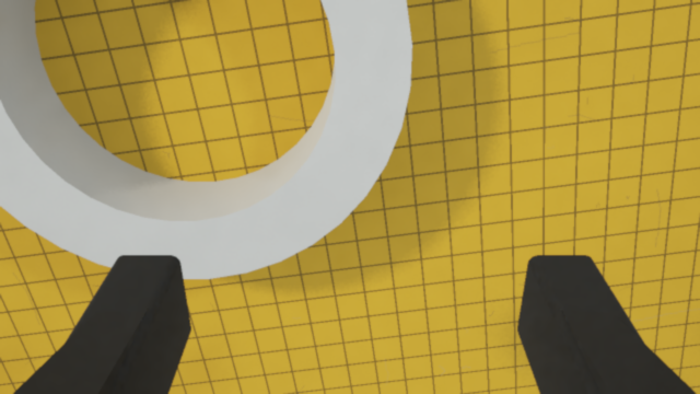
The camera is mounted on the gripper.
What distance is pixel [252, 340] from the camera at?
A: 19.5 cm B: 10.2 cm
A
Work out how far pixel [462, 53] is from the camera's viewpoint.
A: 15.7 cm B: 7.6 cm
A
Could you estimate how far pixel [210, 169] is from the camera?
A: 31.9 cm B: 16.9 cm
B
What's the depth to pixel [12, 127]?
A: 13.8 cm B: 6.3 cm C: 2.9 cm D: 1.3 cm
A
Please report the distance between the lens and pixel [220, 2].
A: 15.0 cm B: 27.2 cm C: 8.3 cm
A
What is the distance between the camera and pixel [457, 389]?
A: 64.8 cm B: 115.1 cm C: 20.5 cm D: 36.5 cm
C
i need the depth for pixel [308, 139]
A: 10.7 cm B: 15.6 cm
B
